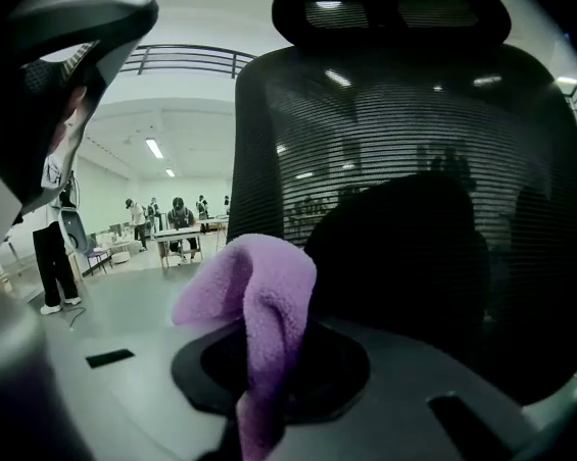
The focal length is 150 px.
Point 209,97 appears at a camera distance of 5.3 ft.
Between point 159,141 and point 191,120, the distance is 3.4 ft.
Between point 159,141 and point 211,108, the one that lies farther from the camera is point 159,141.
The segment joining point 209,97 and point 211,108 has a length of 1.4 ft.
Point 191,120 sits 7.0 ft from the camera.
